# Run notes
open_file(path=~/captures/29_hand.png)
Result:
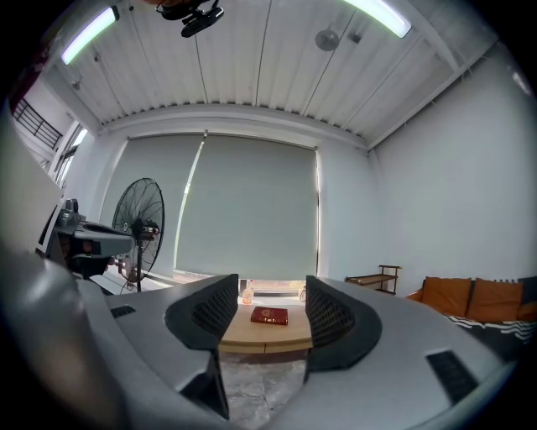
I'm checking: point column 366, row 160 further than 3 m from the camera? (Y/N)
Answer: N.
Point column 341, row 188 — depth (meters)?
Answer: 1.59 m.
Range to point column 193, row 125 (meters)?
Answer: 1.50 m.
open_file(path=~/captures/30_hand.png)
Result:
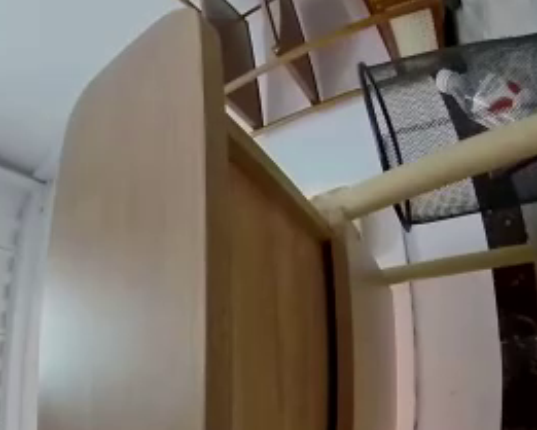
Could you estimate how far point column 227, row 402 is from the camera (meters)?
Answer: 0.08 m.
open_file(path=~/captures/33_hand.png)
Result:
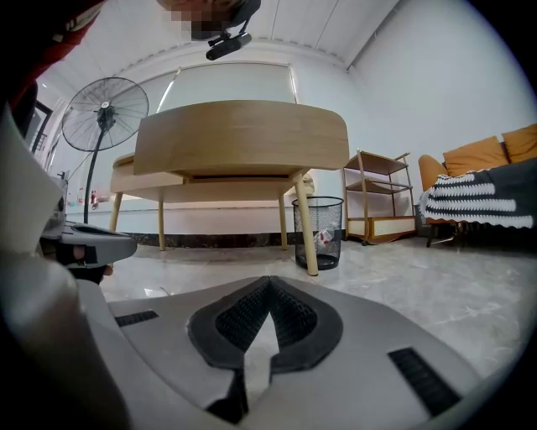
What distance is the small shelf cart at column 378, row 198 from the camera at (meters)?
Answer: 1.10 m.
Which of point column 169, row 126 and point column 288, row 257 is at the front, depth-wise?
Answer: Point column 169, row 126.
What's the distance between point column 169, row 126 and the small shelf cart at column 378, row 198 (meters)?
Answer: 1.62 m.
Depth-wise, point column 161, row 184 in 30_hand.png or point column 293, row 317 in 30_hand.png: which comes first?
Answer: Point column 161, row 184 in 30_hand.png.
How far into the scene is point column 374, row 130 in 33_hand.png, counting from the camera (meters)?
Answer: 1.19 m.
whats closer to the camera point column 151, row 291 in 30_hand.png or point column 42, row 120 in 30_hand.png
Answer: Point column 151, row 291 in 30_hand.png.
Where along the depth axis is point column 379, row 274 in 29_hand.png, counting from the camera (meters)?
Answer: 1.39 m.
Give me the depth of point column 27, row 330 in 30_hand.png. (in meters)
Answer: 1.71 m.
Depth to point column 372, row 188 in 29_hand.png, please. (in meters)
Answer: 1.72 m.
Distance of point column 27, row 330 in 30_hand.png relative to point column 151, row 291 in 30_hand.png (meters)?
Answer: 2.45 m.
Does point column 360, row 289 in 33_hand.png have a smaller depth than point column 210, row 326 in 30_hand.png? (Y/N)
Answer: N.
